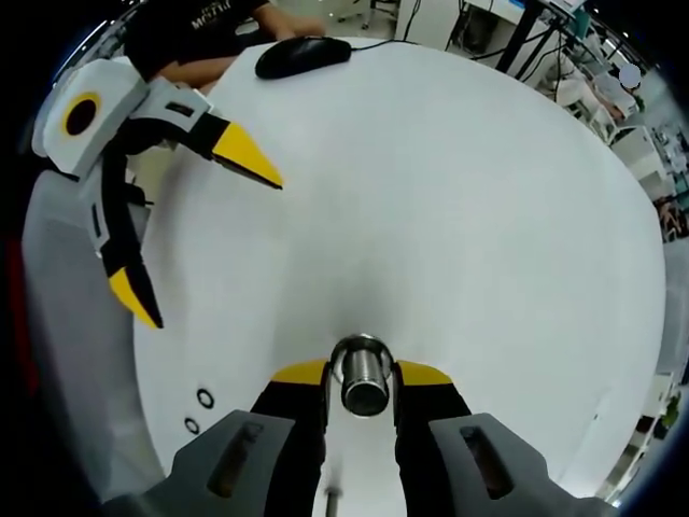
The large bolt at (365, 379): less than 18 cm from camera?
Yes.
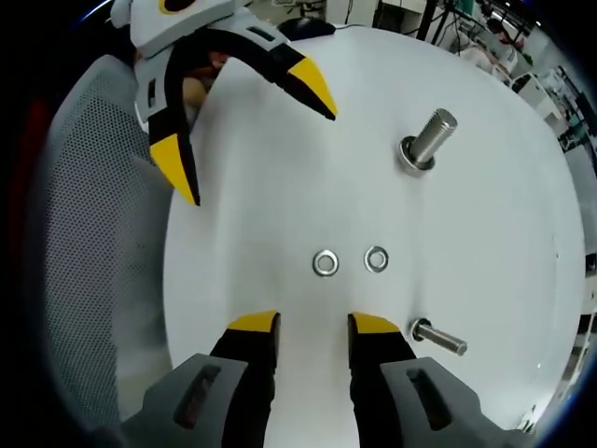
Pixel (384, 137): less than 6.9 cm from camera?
No.
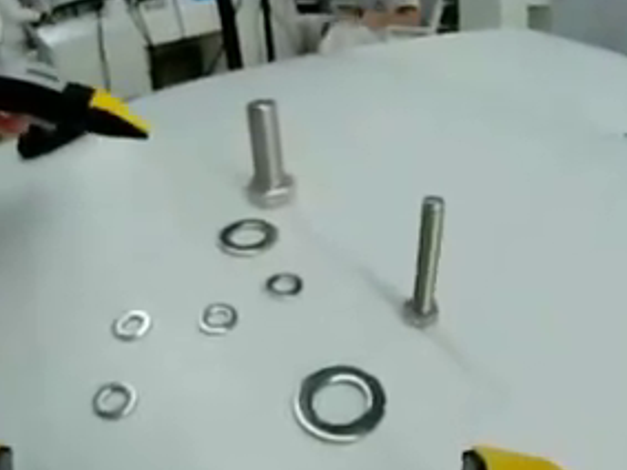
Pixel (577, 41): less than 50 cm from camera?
No.
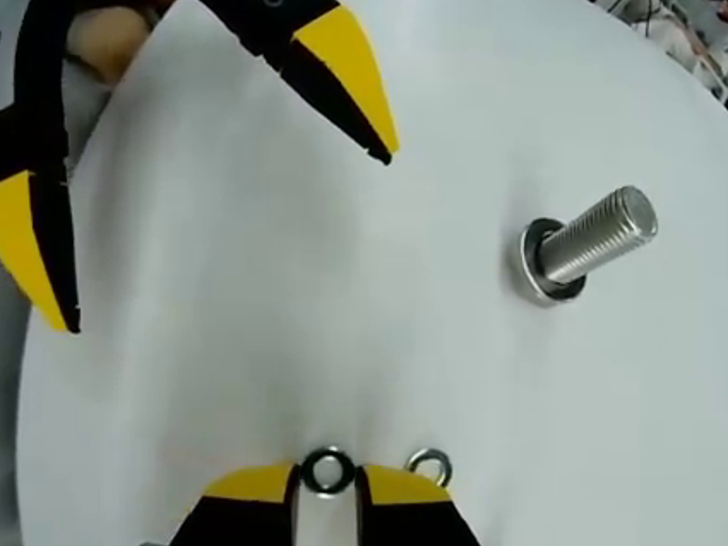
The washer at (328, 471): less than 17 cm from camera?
Yes.
